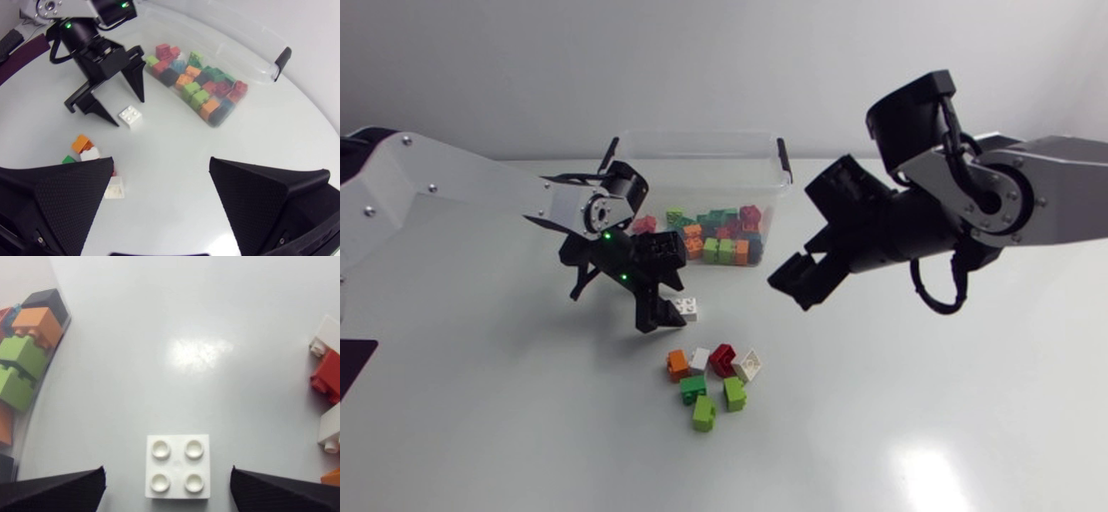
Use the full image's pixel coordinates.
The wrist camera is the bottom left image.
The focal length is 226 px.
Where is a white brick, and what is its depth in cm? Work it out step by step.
Position in the image: (176, 464)
Edge pixels: (177, 435), (177, 499)
Apparent size = 499 - 435 = 64 px
True size ≈ 3.1 cm
Depth = focal length * true size / apparent size = 226 * 3.1 / 64 = 10.9 cm
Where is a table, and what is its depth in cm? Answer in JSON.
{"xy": [186, 342], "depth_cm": 15.4}
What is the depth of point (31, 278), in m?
0.113
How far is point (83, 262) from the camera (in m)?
0.217
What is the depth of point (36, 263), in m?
0.111
